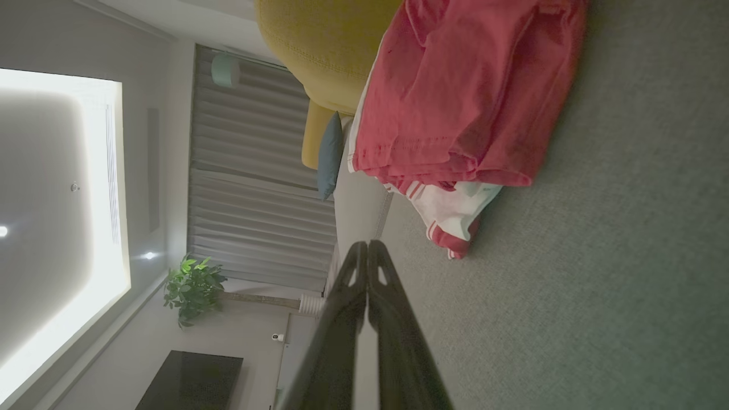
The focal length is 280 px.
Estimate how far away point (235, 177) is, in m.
3.725
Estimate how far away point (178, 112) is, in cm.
332.1
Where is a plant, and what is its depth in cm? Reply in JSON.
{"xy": [193, 288], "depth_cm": 325.7}
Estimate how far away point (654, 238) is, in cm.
10.6
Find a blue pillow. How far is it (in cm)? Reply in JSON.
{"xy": [332, 140], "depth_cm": 173.9}
